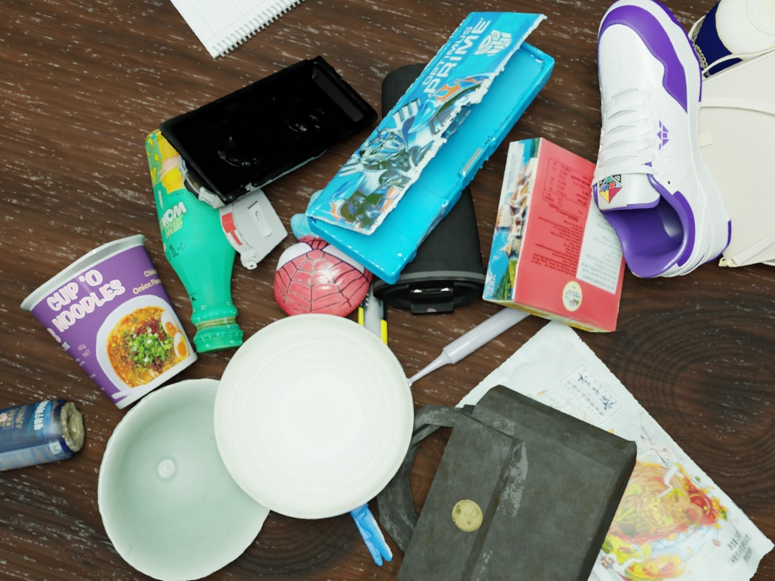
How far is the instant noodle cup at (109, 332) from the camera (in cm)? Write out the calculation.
Endpoints: (73, 262), (157, 388)
Actual span ≈ 13.5 cm
Span in pixels = √((157 - 73)² + (388 - 262)²) = 151 px
Focal length ≈ 770 px
Depth = focal length × actual span / span in pixels = 770 × 13.5 / 151 = 68.8 cm
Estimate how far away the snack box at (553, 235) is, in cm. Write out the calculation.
Endpoints: (548, 140), (549, 319)
Actual span ≈ 16.1 cm
Span in pixels = √((549 - 548)² + (319 - 140)²) = 179 px
Depth = focal length × actual span / span in pixels = 770 × 16.1 / 179 = 69.3 cm
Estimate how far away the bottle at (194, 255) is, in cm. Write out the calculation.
Endpoints: (159, 130), (231, 348)
Actual span ≈ 21.4 cm
Span in pixels = √((231 - 159)² + (348 - 130)²) = 230 px
Depth = focal length × actual span / span in pixels = 770 × 21.4 / 230 = 71.6 cm
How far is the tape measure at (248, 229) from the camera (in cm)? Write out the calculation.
Endpoints: (220, 207), (256, 267)
Actual span ≈ 6.4 cm
Span in pixels = √((256 - 220)² + (267 - 207)²) = 70 px
Depth = focal length × actual span / span in pixels = 770 × 6.4 / 70 = 70.4 cm
